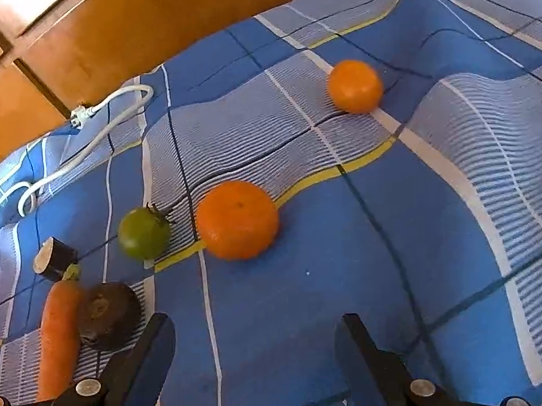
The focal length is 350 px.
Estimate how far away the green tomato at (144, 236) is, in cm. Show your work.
Real span ≈ 3.5 cm
Edges: (141, 262), (148, 204)
Span in pixels = √((148 - 141)² + (262 - 204)²) = 58 px
Distance = focal length × real span / span in pixels = 350 × 3.5 / 58 = 21.1 cm
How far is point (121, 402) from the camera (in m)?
0.070
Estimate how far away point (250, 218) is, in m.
0.163
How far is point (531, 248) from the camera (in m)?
0.108
